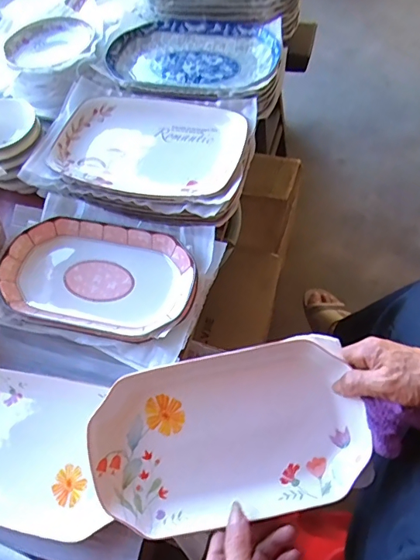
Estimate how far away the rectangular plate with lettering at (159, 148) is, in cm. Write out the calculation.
Opposite edges: (57, 137), (241, 158)
Physical size ~ 29.9 cm
Size in the image = sqrt((241 - 57)**2 + (158 - 137)**2) = 185 px
Focal length ~ 440 px
Depth = focal length * physical size / size in the image = 440 * 29.9 / 185 = 71.1 cm
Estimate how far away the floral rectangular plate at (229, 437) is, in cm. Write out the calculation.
Opposite edges: (89, 466), (364, 406)
Physical size ~ 30.7 cm
Size in the image = sqrt((364 - 89)**2 + (466 - 406)**2) = 281 px
Depth = focal length * physical size / size in the image = 440 * 30.7 / 281 = 48.1 cm
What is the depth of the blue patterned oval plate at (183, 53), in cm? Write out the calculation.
Opposite edges: (106, 52), (279, 63)
Physical size ~ 31.3 cm
Size in the image = sqrt((279 - 106)**2 + (63 - 52)**2) = 173 px
Depth = focal length * physical size / size in the image = 440 * 31.3 / 173 = 79.6 cm
